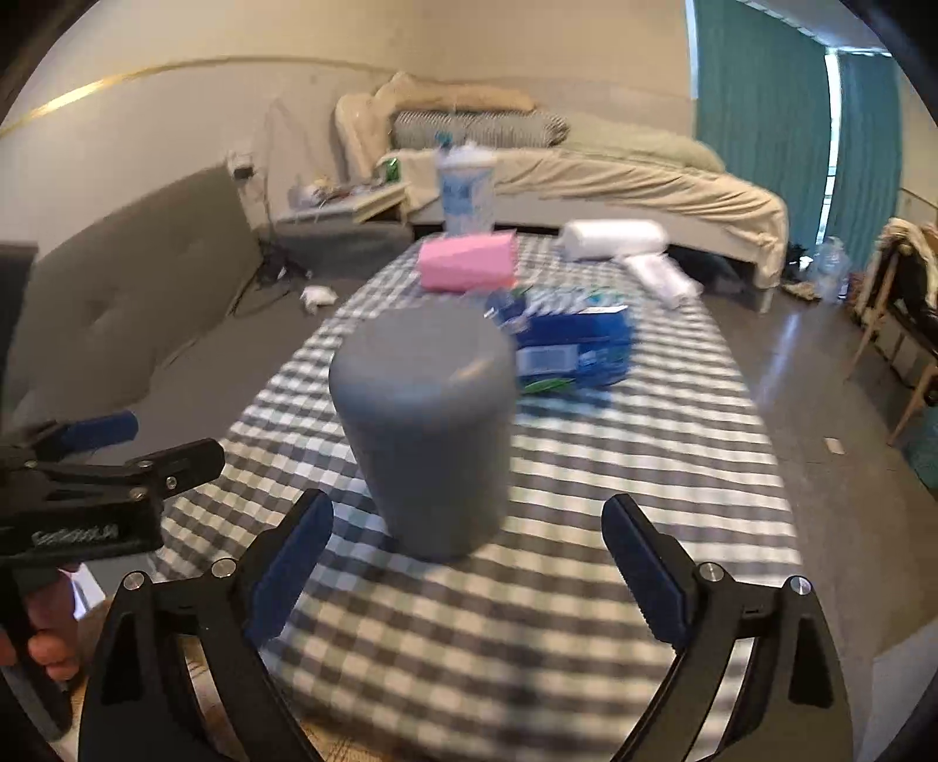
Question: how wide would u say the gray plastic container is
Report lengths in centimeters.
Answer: roughly 6 centimeters

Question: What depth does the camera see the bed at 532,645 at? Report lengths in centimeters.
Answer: That's 12 centimeters.

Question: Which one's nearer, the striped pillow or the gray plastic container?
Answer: That's the gray plastic container.

